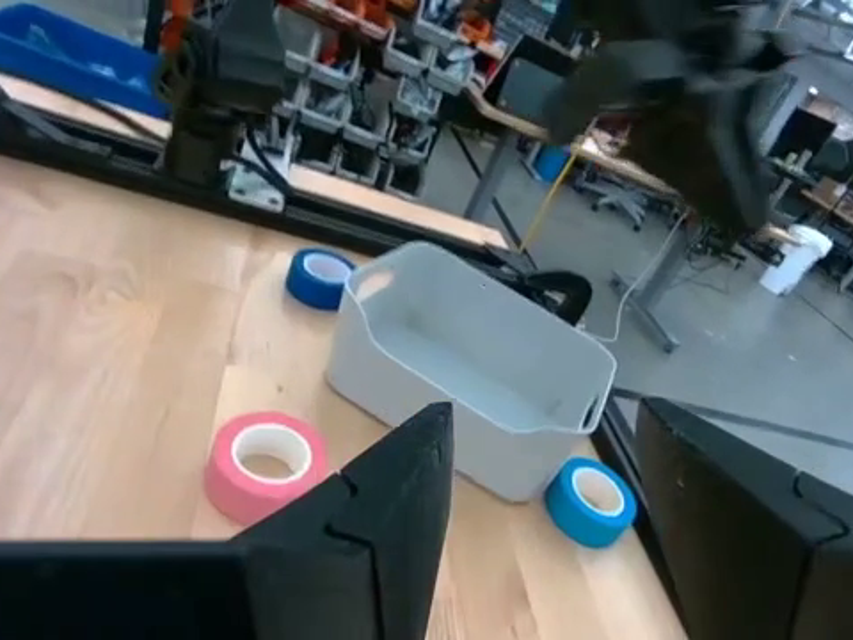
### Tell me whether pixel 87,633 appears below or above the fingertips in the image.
Below.

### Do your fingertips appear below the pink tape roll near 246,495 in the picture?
No.

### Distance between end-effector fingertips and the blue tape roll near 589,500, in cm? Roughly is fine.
32 cm.

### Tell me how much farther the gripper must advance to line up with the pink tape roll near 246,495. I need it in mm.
147 mm.

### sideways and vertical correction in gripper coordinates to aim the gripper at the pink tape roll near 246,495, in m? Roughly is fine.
0.14 m left, then 0.13 m down.

